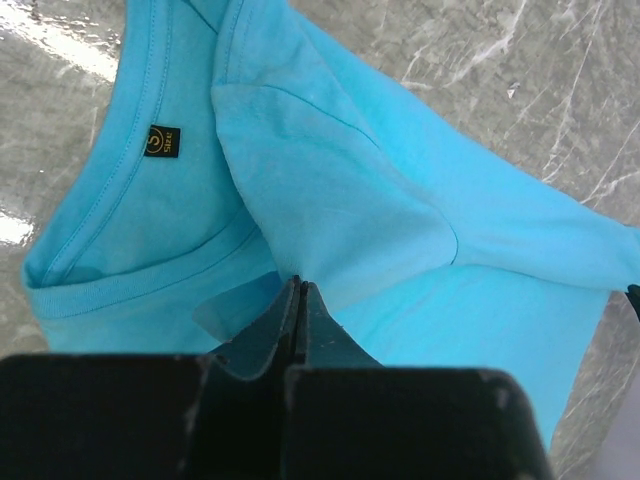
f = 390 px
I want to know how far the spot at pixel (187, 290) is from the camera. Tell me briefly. Close to 23.5 centimeters.
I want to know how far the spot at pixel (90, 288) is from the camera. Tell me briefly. Close to 20.0 centimeters.
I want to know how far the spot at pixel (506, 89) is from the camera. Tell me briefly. Close to 33.2 centimeters.
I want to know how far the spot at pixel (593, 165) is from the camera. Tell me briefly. Close to 43.0 centimeters.
